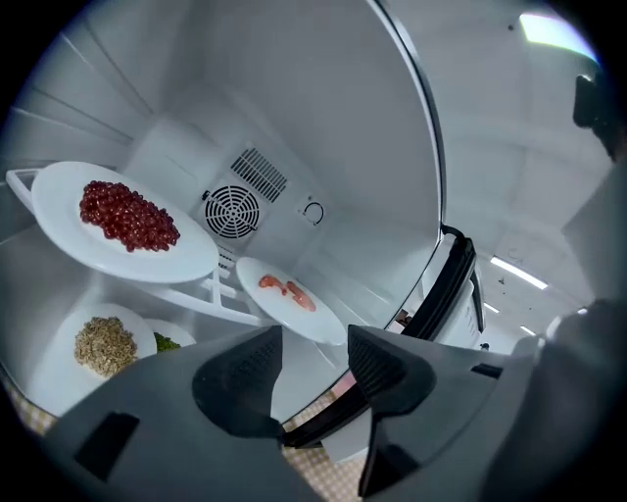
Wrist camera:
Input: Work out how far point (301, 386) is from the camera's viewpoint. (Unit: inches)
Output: The distance from the camera to point (301, 386) is 7.9 in.
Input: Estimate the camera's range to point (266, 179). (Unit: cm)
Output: From the lens, point (266, 179) is about 23.8 cm away.
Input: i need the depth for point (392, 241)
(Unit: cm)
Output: Measured from the camera, point (392, 241) is 24.0 cm away.
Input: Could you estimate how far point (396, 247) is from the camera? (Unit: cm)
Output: From the viewpoint of this photo, point (396, 247) is 23.1 cm away.
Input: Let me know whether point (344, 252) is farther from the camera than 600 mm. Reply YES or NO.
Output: NO
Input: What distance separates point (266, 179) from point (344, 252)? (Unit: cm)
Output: The vector from point (266, 179) to point (344, 252) has a length of 19.9 cm.
